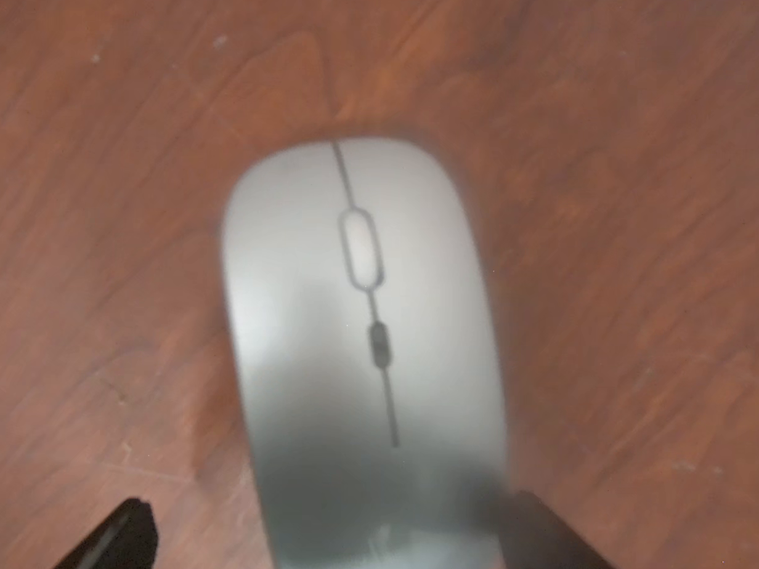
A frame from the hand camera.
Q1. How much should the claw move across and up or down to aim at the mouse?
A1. 6 mm to the right / 40 mm up.

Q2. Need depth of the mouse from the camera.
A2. Approximately 81 mm.

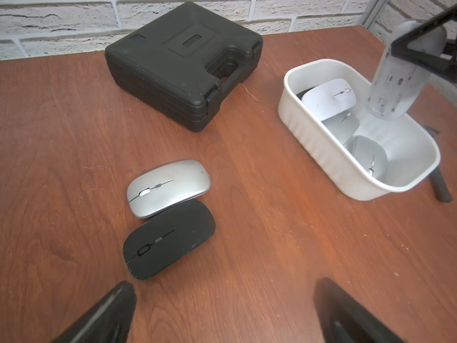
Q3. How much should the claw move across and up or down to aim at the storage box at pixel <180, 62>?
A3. 74 mm to the left / 101 mm up.

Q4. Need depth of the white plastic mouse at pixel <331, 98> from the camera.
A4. Approximately 338 mm.

